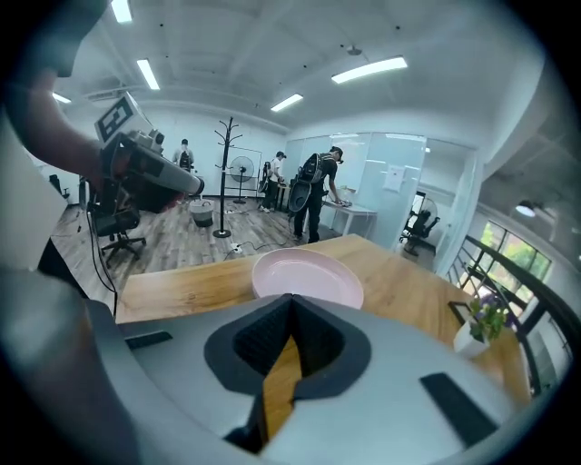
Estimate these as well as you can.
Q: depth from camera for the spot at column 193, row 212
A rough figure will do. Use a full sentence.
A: From where the picture was taken, the spot at column 193, row 212 is about 2.0 m away.
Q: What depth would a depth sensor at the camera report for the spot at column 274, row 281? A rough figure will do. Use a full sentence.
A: From the viewpoint of this photo, the spot at column 274, row 281 is 0.3 m away.
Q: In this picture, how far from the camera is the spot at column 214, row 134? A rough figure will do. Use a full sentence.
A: Along the camera's viewing axis, the spot at column 214, row 134 is 3.4 m out.
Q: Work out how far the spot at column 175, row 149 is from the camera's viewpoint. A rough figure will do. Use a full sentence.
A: The estimated depth of the spot at column 175, row 149 from the camera is 3.0 m.
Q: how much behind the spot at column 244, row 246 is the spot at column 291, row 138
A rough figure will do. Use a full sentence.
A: Along the optical axis, the spot at column 291, row 138 is offset behind the spot at column 244, row 246 by 2.4 m.
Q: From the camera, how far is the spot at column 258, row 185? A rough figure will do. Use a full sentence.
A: In this image, the depth of the spot at column 258, row 185 is roughly 4.7 m.
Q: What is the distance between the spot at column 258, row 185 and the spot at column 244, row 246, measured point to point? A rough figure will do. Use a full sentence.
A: In the real scene, the spot at column 258, row 185 and the spot at column 244, row 246 are separated by 3.4 m, point to point.
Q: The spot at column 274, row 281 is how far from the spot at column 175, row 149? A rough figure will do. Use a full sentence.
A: The straight-line distance between the spot at column 175, row 149 and the spot at column 274, row 281 is 5.0 m.
